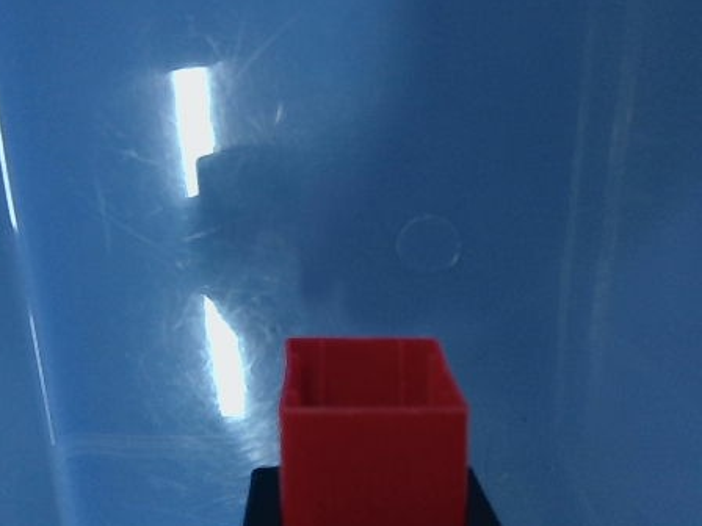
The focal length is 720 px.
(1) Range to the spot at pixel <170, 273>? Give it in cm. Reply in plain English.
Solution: Close to 19.1 centimeters.
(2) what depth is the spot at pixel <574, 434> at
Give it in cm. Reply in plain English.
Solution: The depth is 21.4 centimeters.
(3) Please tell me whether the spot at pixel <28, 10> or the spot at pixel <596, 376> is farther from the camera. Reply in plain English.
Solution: The spot at pixel <596, 376> lies farther out.
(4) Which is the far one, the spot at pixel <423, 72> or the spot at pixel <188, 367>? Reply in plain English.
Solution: Probably the spot at pixel <188, 367>.
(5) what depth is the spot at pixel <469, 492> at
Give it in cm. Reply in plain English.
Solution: Depth: 14.9 centimeters.
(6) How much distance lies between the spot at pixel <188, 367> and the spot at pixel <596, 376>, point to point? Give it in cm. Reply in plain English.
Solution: roughly 11.4 centimeters
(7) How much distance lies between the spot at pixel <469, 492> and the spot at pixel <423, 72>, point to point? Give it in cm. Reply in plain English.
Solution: Close to 9.6 centimeters.
